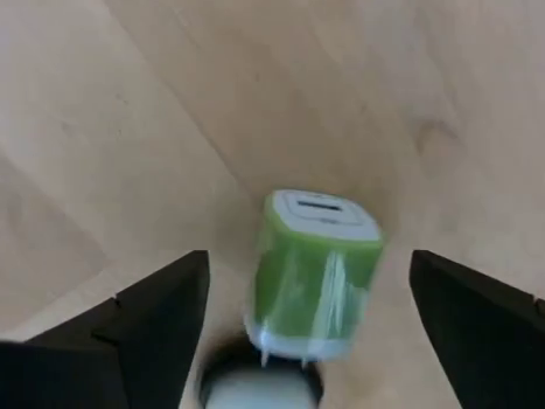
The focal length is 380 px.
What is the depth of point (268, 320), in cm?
9.6
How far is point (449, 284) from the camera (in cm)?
8.5
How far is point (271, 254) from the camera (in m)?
0.094
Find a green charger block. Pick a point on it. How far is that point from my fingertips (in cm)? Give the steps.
Where the fingertips would meet: at (308, 265), depth ~ 10.9 cm
Green charger block: at (321, 235), depth ~ 9.1 cm
Ahead = object depth - fingertip depth = 9.1 - 10.9 = -1.8 cm
Right of the fingertips ~ 0.1 cm
Down from the fingertips ~ -1.0 cm
Total distance = sqrt(ahead**2 + right**2 + down**2) = sqrt((-1.8)**2 + 0.1**2 + (-1.0)**2) = 2.1 cm
